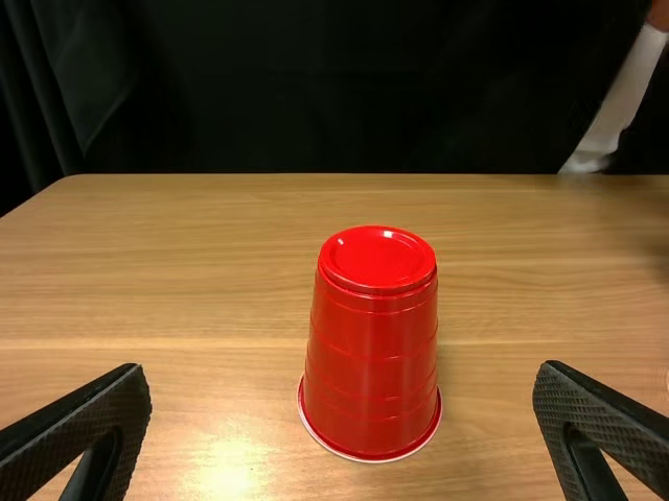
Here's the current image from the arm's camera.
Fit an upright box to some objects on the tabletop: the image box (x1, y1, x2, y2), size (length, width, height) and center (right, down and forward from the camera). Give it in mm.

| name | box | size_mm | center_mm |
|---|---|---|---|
| red plastic cup | [298, 226, 442, 462] | [73, 72, 112] | [22, 58, 233] |

